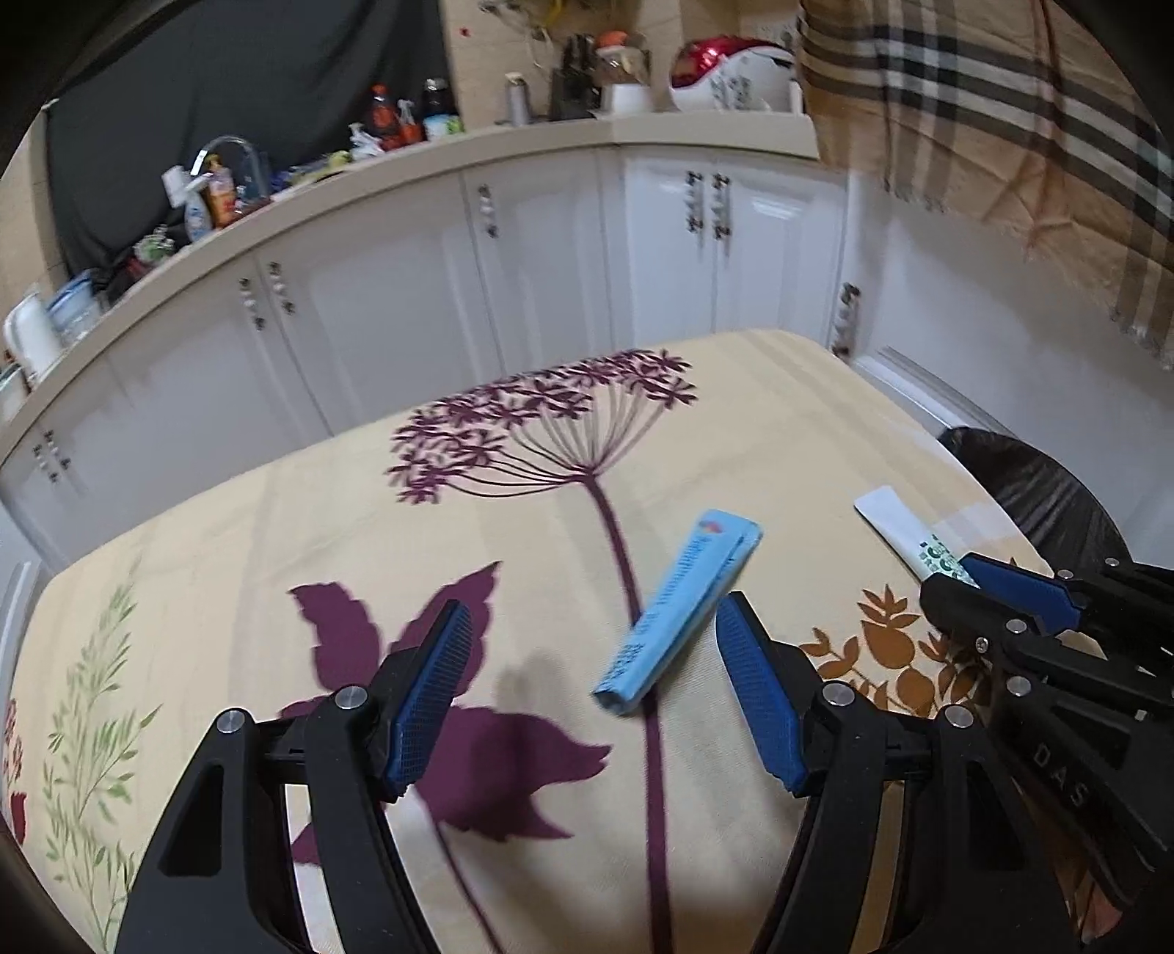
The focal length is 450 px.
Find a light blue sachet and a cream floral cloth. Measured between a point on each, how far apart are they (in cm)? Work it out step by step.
Light blue sachet: at (723, 541), depth ≈ 15.3 cm
Cream floral cloth: at (556, 823), depth ≈ 9.9 cm
Offset in the image plane ≈ 9.2 cm
Depth offset = 15.3 - 9.9 = 5.4 cm
Straight-line distance = √(offset in the image plane² + depth offset²) = √(9.2² + 5.4²) = 10.7 cm
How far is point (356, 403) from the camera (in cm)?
89.6
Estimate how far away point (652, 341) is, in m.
1.049
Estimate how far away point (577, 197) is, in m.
0.822
